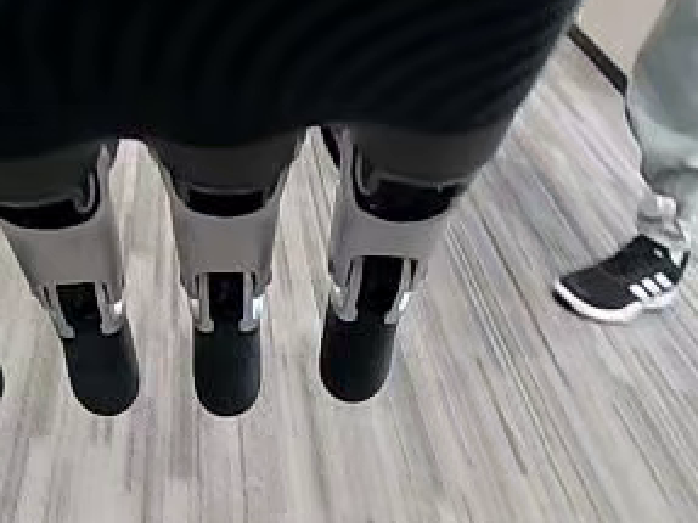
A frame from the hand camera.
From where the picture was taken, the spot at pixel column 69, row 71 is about 6.6 cm away.
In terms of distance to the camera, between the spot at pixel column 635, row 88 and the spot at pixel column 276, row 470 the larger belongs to the spot at pixel column 635, row 88.
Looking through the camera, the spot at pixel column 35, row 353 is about 71.9 cm away.
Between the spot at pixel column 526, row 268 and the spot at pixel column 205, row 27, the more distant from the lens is the spot at pixel column 526, row 268.
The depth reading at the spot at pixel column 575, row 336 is 106.8 cm.
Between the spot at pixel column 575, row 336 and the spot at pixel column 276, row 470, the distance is 53.2 cm.
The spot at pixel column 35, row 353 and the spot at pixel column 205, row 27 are 72.5 cm apart.
